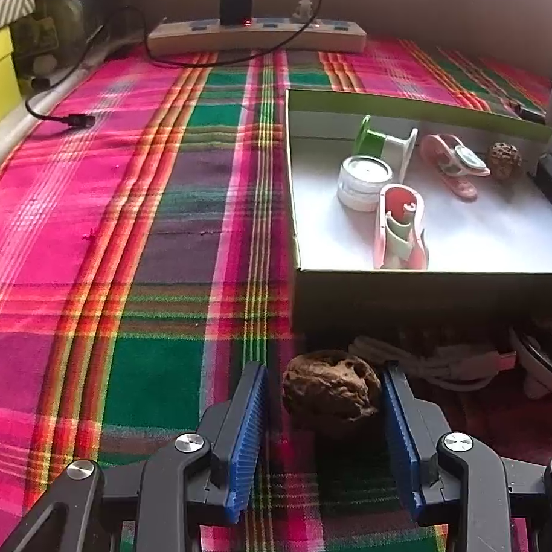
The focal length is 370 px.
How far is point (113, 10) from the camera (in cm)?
37.3
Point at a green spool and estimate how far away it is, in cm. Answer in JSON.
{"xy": [377, 141], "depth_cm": 19.1}
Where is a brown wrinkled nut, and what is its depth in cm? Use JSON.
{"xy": [331, 392], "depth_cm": 10.3}
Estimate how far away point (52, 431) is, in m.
0.102
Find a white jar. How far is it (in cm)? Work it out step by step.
Location: (363, 180)
Opposite edges: (338, 173), (380, 190)
Size in pixels = √((380 - 338)² + (190 - 173)²) = 45 px
Real size ≈ 2.3 cm
Distance from the camera = focal length × real size / size in pixels = 370 × 2.3 / 45 = 18.9 cm
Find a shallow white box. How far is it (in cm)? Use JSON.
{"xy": [491, 283], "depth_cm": 12.5}
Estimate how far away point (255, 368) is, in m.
0.110
